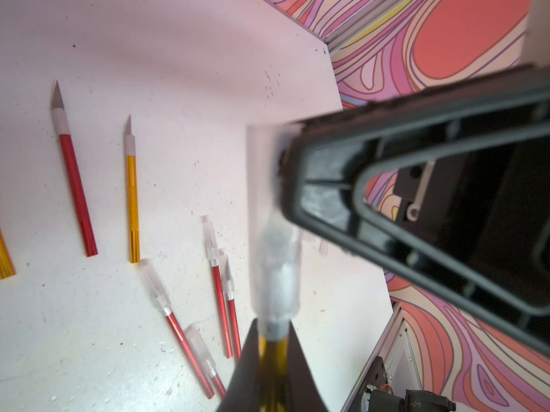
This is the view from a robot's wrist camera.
Comparing pixel (132,397) with pixel (350,52), the nearer to the camera is pixel (132,397).
Along the camera's viewing axis, pixel (58,245) is 169 mm out.
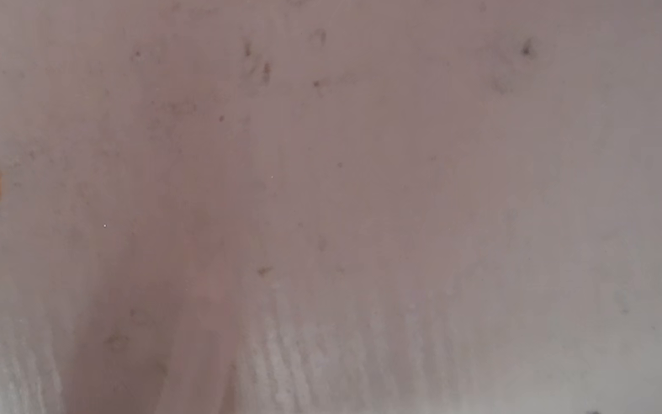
Along the camera's viewing axis, pixel (552,166) is 122 mm out.
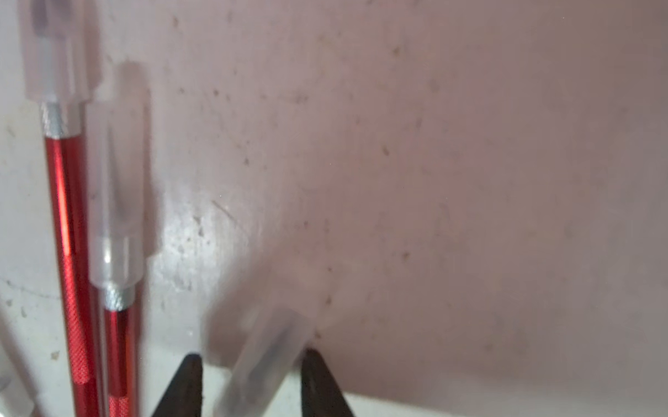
Along the camera's viewing axis, pixel (611,367) is 101 mm out.
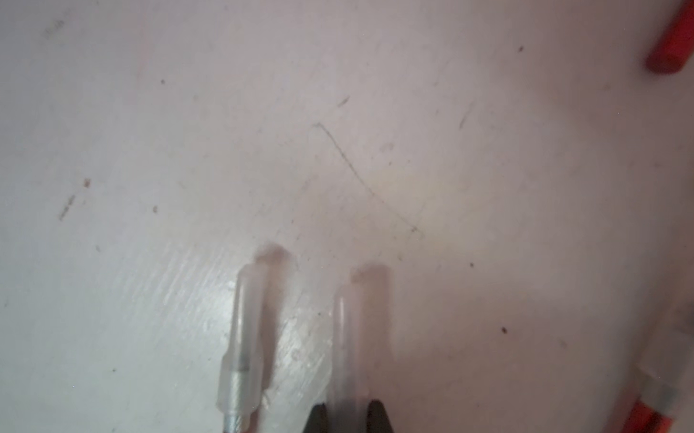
Along the camera's viewing axis, pixel (268,289) is 99 mm out.
